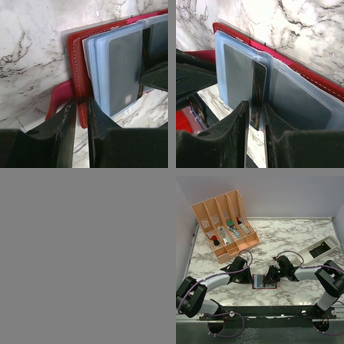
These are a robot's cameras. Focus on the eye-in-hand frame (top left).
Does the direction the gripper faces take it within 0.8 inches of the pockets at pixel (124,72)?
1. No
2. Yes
1
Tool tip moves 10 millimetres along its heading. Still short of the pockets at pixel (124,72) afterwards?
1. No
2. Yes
2
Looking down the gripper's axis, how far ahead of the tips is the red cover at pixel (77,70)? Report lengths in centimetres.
1.1 centimetres
